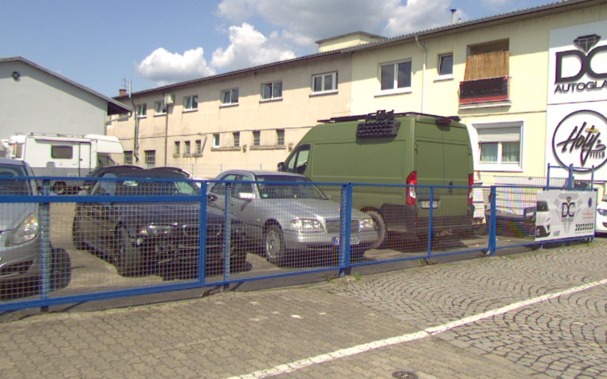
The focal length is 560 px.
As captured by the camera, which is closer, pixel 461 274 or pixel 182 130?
pixel 461 274

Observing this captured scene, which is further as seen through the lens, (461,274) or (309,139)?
(309,139)

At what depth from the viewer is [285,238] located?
8433 mm

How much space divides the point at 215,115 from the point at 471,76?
18.3m

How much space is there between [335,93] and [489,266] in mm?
19365

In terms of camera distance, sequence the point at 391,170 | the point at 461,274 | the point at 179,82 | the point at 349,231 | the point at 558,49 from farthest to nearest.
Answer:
the point at 179,82 → the point at 558,49 → the point at 391,170 → the point at 461,274 → the point at 349,231

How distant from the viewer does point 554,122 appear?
1956cm

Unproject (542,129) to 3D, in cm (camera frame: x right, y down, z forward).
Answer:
(841, -207, 1996)

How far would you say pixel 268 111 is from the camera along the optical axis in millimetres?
31442

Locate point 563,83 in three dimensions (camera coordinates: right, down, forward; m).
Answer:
(8.87, -3.50, 19.33)

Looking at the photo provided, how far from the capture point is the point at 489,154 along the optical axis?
2197 centimetres

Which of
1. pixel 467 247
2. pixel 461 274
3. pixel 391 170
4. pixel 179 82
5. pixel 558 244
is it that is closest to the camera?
pixel 461 274

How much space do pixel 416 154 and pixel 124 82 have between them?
52.1m

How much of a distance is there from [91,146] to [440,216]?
71.4 ft

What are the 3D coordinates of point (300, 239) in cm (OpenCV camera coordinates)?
(-5, 71, 821)

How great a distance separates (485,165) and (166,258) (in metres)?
17.1

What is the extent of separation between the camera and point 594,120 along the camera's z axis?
732 inches

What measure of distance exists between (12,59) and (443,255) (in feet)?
95.3

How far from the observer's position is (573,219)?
495 inches

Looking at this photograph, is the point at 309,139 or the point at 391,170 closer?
the point at 391,170

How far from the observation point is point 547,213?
11.7 metres

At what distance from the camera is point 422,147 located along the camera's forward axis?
10346mm

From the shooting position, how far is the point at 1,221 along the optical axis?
5.60 m
